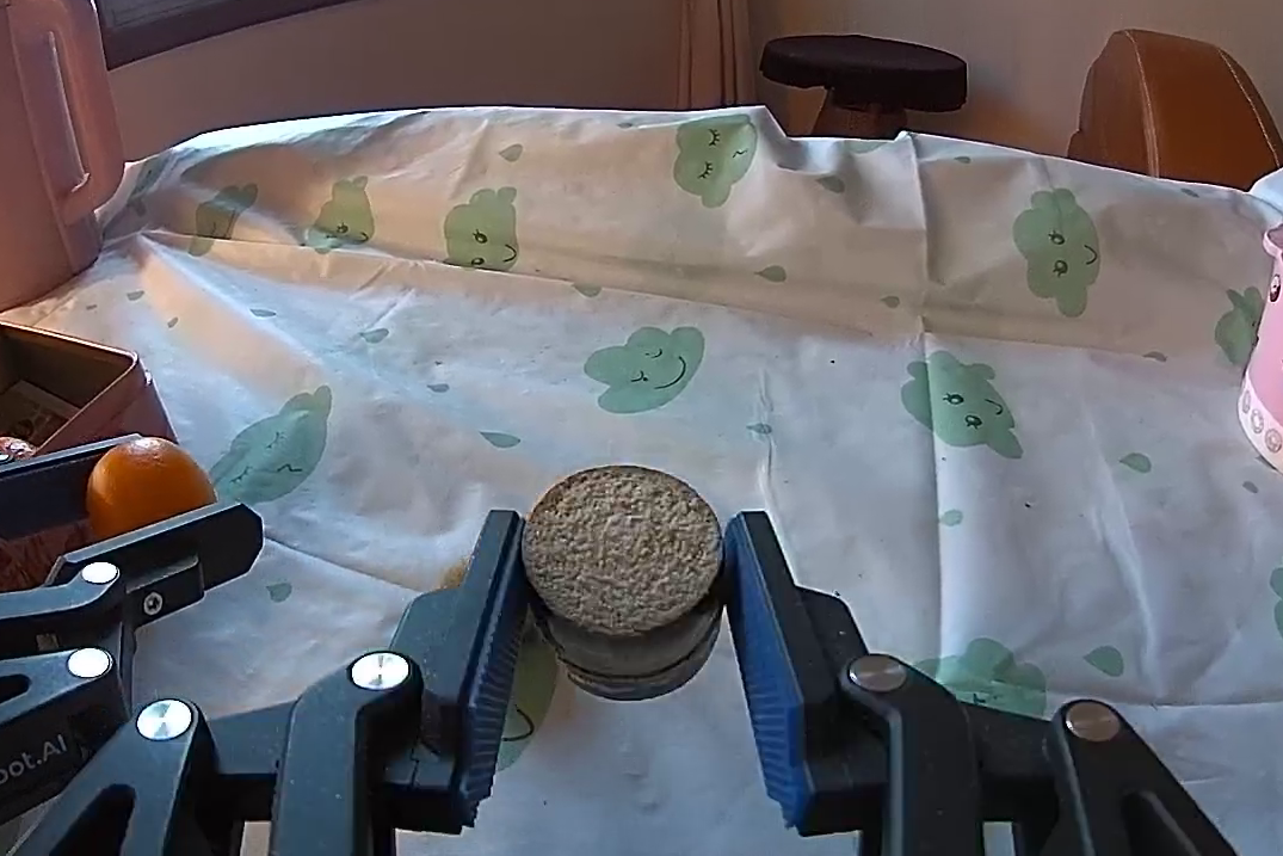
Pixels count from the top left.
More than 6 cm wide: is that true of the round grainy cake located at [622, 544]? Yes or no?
no
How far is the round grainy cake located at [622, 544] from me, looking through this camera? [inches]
4.3 in
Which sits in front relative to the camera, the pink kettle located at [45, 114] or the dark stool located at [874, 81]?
the pink kettle
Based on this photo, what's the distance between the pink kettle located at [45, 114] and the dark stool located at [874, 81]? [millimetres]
1825 mm
